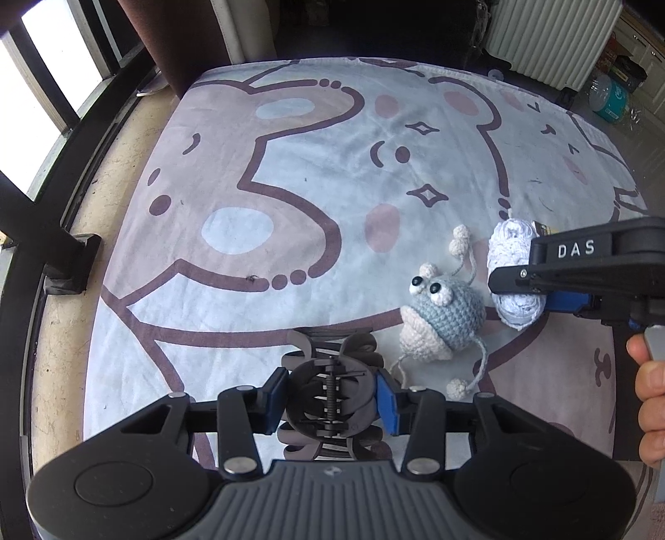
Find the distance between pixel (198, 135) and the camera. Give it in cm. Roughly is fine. 29 cm
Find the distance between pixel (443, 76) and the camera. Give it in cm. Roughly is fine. 32 cm
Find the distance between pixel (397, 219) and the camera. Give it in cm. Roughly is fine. 24 cm
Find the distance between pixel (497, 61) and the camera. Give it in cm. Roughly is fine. 56 cm
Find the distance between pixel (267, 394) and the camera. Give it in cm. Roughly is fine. 11 cm
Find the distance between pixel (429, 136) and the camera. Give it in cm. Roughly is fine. 28 cm
